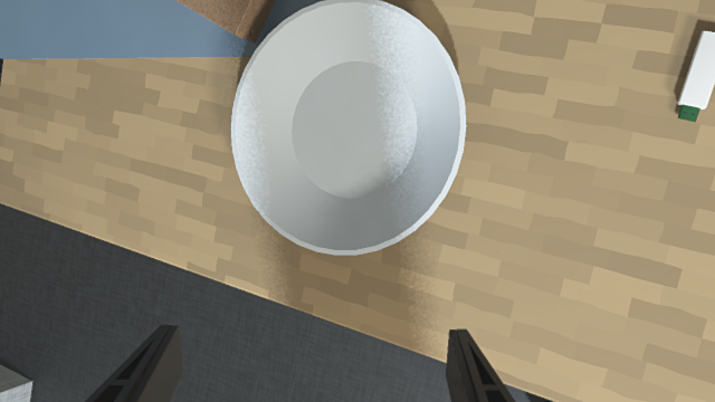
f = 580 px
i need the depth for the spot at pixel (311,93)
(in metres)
0.361 m
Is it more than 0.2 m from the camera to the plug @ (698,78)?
yep
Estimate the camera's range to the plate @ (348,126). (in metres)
0.352 m
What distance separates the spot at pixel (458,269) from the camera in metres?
0.334 m
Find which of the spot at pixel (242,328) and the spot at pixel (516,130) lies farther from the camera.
the spot at pixel (242,328)
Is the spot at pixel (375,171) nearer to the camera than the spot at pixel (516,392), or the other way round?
the spot at pixel (375,171)
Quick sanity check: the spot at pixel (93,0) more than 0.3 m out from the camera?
yep
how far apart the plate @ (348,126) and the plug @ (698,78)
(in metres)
0.186 m
